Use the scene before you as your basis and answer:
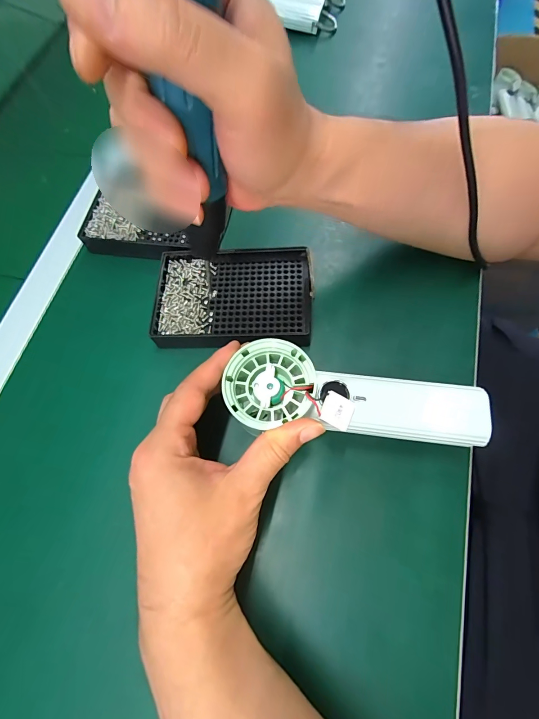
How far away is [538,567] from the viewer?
32.9cm

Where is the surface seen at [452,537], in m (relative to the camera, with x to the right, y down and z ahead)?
(0.126, 0.122, 0.228)

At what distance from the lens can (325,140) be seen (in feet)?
0.578

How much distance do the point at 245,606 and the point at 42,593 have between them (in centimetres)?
31.2

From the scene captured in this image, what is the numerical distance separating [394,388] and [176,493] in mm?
154

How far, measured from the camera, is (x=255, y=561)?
233 mm

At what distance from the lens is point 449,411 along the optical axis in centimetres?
22.0

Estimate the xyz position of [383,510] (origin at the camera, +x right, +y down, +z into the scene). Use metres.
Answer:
(0.082, 0.109, 0.239)

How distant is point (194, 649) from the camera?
0.160m

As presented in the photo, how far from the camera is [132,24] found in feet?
0.350

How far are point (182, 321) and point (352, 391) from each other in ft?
0.511

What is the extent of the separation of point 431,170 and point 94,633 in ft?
1.786

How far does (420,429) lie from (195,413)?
0.146 meters

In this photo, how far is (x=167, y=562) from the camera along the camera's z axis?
0.549 feet

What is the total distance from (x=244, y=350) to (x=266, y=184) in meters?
0.104

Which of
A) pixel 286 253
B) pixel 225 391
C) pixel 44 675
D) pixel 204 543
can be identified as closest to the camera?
pixel 204 543

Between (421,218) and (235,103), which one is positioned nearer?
(235,103)

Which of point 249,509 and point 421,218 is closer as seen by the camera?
point 249,509

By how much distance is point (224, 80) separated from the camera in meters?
0.121

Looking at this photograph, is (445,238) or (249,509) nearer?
(249,509)

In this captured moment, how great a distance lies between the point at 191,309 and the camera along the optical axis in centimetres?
29.4

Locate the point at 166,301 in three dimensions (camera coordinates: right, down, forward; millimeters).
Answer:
(-93, -53, 299)

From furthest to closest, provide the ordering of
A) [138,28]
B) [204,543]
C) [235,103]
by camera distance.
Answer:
[204,543] > [235,103] > [138,28]
